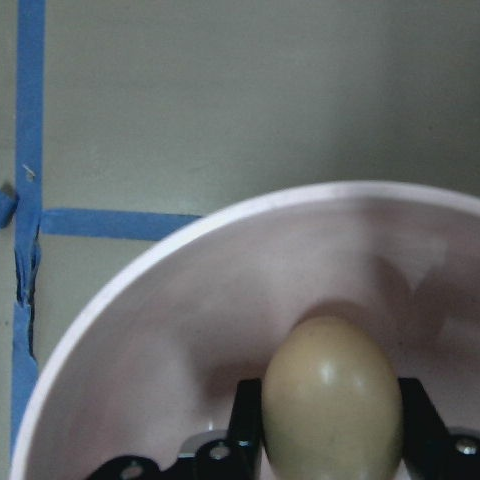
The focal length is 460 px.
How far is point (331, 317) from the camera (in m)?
0.143
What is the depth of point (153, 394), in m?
0.134
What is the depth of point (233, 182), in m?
0.161
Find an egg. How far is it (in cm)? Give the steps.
Position in the image: (332, 400)
Edges: (262, 398), (401, 398)
Size in the image = 401 - 262 = 139 px
Actual size ~ 4.0 cm
Depth = focal length * actual size / size in the image = 460 * 4.0 / 139 = 13.2 cm
